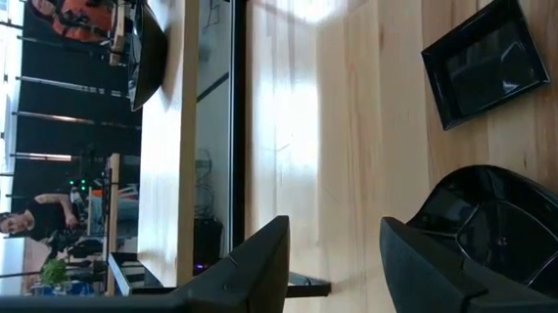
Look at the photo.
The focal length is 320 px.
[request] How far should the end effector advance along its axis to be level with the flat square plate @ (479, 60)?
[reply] Approx. 0.121 m.
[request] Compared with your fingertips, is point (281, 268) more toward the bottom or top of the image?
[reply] Bottom.
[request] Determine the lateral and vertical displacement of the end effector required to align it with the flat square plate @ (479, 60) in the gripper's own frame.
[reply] 0.098 m right / 0.058 m up.
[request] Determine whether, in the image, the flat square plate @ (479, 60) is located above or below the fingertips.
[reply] Above.
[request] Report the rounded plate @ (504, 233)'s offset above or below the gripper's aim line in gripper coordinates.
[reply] 0.040 m down.
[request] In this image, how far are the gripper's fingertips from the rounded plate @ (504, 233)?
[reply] Approx. 0.134 m.
